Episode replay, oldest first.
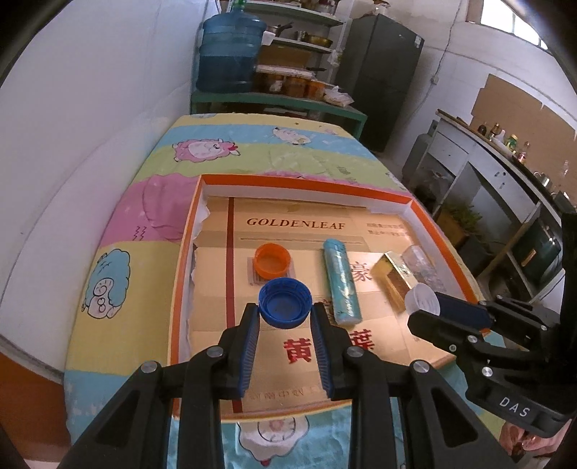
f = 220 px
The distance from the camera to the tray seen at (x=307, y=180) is 255 mm.
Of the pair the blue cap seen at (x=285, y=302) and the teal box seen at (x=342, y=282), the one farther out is the teal box.
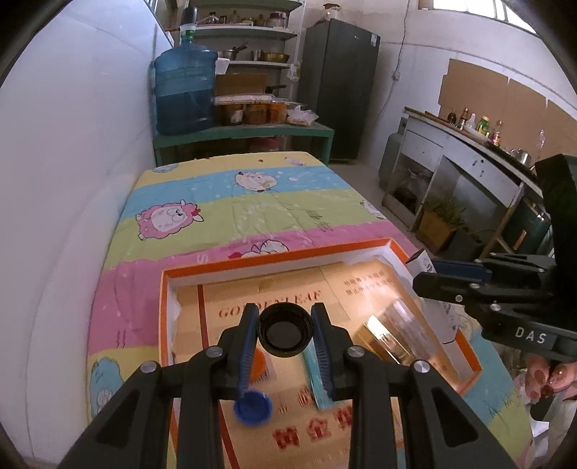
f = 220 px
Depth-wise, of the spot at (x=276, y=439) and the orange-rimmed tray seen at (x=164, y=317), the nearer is the spot at (x=276, y=439).
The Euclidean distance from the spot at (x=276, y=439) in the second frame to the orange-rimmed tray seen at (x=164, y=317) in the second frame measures 148 mm.
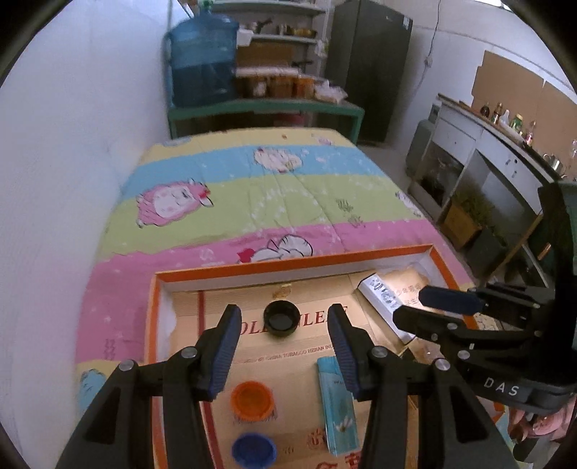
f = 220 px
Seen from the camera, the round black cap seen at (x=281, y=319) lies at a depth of 182 mm.
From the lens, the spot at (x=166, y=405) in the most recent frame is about 47 mm away.
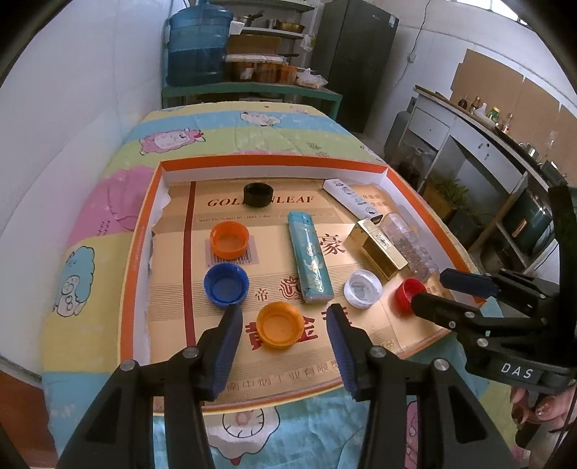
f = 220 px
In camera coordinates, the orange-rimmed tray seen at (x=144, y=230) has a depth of 149 mm.
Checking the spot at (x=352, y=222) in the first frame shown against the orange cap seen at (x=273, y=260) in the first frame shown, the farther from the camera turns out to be the spot at (x=352, y=222) in the first frame shown.
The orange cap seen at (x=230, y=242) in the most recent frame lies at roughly 170 mm from the camera.
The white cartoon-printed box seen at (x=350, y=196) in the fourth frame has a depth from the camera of 238 mm.
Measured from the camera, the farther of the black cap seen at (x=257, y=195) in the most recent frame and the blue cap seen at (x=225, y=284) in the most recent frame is the black cap.
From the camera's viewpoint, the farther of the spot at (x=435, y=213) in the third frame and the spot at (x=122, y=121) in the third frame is the spot at (x=435, y=213) in the third frame.
